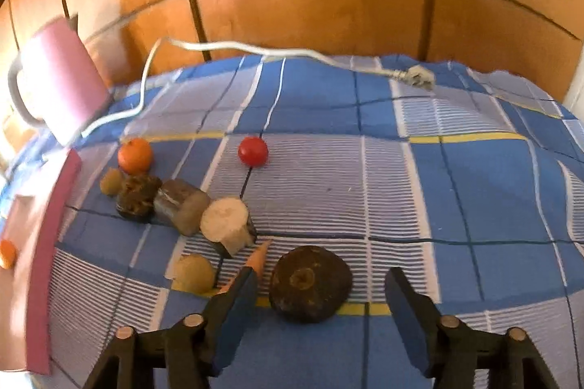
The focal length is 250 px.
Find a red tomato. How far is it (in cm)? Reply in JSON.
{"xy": [253, 150], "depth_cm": 19.9}
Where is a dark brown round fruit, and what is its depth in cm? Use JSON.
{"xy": [311, 283], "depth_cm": 12.3}
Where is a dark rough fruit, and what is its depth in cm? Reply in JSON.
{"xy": [136, 197], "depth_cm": 16.4}
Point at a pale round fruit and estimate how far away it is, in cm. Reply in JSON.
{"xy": [194, 273], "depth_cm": 12.9}
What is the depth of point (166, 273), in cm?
14.8
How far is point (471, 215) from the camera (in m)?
0.17
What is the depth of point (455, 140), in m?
0.21
